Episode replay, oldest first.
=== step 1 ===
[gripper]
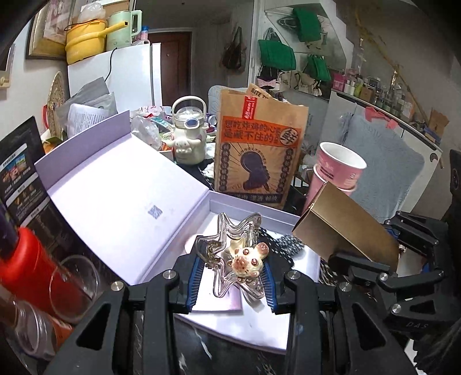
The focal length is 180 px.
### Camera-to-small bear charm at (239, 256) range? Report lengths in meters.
0.089 metres

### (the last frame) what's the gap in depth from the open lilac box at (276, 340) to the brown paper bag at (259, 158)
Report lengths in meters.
0.126 metres

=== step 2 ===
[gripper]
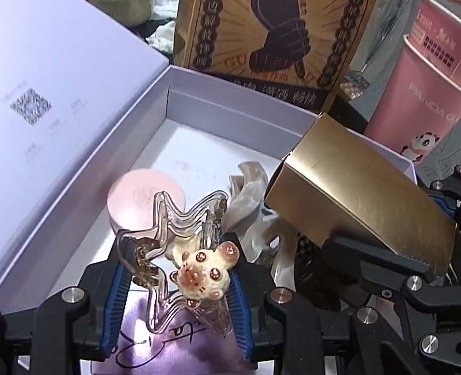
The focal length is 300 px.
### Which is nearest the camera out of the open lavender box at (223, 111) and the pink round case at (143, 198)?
the pink round case

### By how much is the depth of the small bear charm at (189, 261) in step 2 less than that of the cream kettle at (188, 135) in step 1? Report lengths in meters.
0.346 metres

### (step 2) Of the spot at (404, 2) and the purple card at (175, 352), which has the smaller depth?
the purple card at (175, 352)

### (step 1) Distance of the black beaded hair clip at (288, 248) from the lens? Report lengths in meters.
0.283 metres

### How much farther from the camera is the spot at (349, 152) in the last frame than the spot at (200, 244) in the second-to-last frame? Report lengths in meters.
0.031 metres

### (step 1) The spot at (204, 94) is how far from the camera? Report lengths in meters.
2.901 metres

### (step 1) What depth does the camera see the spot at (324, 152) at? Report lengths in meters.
0.242 metres

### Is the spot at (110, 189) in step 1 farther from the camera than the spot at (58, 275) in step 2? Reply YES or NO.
YES

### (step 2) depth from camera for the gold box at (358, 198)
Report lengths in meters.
0.123 metres

